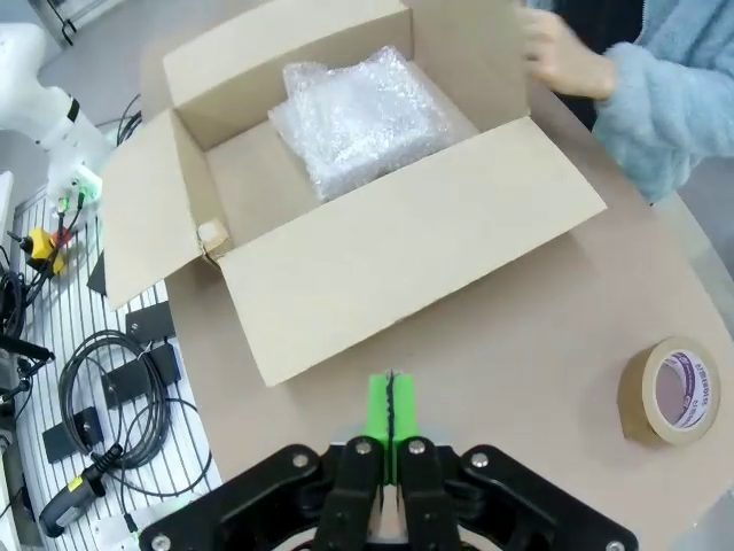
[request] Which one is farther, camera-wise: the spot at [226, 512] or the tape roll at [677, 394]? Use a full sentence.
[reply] Of the spot at [226, 512] and the tape roll at [677, 394], the one farther from the camera is the tape roll at [677, 394].
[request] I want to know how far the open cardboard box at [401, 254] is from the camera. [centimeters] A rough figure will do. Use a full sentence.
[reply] Looking through the camera, the open cardboard box at [401, 254] is about 33 cm away.
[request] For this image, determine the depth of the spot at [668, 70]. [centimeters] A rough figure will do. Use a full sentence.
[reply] The scene depth at the spot at [668, 70] is 31 cm.
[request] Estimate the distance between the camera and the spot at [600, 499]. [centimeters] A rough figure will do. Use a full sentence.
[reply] The distance between the lens and the spot at [600, 499] is 32 cm.
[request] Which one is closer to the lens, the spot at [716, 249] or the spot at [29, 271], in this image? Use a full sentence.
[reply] Between the spot at [716, 249] and the spot at [29, 271], the one closer to the camera is the spot at [29, 271].
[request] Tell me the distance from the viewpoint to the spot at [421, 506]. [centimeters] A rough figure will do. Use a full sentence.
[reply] The spot at [421, 506] sits 8 cm from the camera.
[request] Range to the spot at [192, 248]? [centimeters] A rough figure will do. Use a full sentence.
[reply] By my estimate, the spot at [192, 248] is 35 cm from the camera.
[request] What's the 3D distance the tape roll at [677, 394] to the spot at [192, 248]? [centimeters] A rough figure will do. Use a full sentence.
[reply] The Euclidean distance from the tape roll at [677, 394] to the spot at [192, 248] measures 53 cm.
